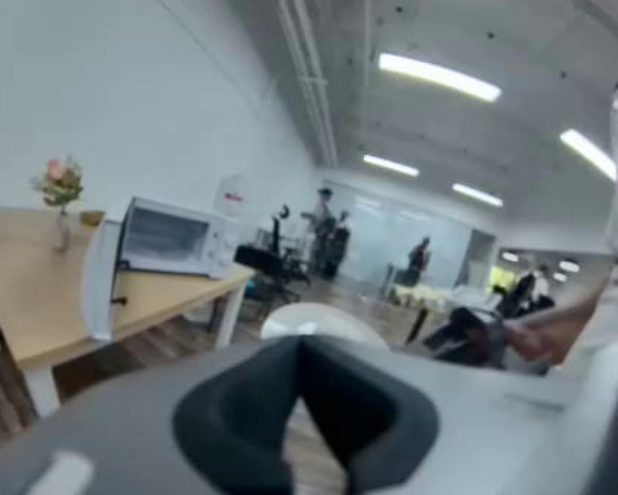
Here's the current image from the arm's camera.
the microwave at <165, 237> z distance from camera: 0.88 metres
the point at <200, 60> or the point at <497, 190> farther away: the point at <497, 190>
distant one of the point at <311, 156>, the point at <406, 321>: the point at <311, 156>
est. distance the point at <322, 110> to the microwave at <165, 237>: 3.01 metres
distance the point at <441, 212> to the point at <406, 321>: 3.22 metres
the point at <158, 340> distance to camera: 1.24 metres
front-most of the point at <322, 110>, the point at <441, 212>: the point at <322, 110>
